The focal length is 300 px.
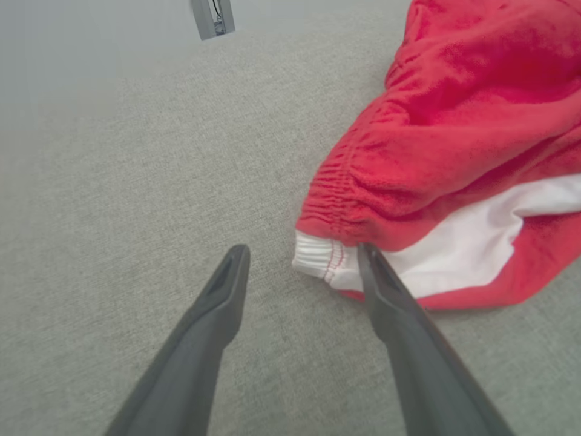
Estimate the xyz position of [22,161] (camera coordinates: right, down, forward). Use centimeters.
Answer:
(-18.1, -3.8, 20.6)

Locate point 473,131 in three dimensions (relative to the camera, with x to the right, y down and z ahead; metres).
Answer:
(0.062, -0.030, 0.098)

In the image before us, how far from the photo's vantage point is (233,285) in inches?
3.33

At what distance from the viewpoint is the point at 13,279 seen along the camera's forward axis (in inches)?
5.88

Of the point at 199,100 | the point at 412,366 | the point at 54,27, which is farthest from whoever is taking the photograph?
the point at 54,27

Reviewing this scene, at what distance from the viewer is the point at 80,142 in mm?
211

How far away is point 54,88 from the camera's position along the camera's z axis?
10.76 inches

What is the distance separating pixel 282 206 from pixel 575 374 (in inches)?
5.77

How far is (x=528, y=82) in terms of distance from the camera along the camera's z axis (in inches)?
5.21

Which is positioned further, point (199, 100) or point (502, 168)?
point (199, 100)

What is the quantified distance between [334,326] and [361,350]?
1.4cm

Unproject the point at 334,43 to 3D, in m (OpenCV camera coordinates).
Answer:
(0.038, -0.153, 0.262)

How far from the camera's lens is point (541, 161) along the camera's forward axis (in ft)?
0.397

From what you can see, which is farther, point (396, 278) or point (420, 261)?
point (420, 261)

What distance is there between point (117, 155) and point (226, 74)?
0.351 feet

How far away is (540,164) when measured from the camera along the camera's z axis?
122 mm

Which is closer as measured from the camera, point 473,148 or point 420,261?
point 473,148

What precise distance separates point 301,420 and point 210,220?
100 mm

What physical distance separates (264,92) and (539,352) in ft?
0.719

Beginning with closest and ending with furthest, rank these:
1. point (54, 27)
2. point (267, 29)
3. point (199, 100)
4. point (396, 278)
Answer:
point (396, 278), point (199, 100), point (267, 29), point (54, 27)

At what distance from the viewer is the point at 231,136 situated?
0.193 meters

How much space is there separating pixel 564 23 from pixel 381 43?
0.149 metres

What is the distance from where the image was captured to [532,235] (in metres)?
0.128
